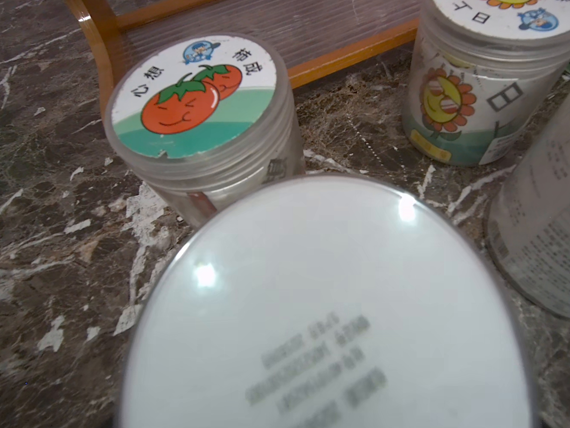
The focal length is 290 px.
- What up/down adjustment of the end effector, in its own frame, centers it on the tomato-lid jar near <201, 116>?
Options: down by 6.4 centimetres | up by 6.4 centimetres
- up by 6.4 centimetres
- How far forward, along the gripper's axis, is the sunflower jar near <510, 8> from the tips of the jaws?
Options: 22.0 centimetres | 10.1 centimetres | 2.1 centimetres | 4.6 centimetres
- 10.1 centimetres
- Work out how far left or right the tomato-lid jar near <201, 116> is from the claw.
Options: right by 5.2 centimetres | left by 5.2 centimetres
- left by 5.2 centimetres
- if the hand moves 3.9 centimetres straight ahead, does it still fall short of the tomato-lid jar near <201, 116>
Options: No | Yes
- Yes
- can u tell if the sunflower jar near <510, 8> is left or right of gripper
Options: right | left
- right
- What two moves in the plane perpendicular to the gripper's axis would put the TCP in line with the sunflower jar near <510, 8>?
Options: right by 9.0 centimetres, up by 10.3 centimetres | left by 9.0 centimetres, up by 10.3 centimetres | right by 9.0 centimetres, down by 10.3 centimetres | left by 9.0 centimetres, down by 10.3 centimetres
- right by 9.0 centimetres, up by 10.3 centimetres
